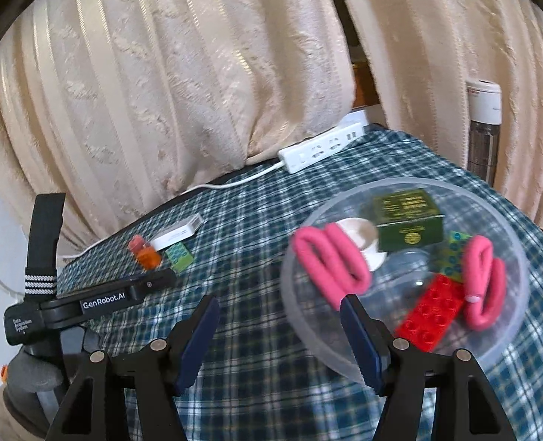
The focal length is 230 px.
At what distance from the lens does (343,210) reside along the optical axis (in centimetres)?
24.8

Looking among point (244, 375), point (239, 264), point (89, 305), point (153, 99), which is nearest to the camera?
point (89, 305)

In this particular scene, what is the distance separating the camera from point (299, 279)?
0.679 feet

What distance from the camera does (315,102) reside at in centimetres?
34.2

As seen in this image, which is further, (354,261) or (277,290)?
(277,290)

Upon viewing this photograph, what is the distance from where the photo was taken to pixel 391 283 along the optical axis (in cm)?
17.6

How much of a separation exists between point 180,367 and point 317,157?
413 mm

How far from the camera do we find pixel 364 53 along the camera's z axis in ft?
1.229

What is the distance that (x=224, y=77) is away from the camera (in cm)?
37.0

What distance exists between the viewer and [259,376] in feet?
0.509

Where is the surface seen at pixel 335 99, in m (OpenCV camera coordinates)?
(0.110, -0.215, 0.354)

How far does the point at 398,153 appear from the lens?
348 mm

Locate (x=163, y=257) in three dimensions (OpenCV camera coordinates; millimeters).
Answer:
(-186, 61, 360)

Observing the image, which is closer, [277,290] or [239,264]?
[277,290]

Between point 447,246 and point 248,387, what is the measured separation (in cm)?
21.1

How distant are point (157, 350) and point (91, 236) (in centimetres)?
75.8

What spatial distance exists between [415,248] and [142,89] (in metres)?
0.564

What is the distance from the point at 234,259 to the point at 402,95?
0.513 m

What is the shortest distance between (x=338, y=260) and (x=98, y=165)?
59.6 cm

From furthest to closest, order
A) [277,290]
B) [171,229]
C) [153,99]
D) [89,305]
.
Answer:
[153,99] > [171,229] > [277,290] > [89,305]

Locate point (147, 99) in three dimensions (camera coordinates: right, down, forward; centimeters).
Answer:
(-27.2, -27.1, 40.4)

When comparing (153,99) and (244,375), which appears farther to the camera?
(153,99)

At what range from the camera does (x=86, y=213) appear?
538 millimetres
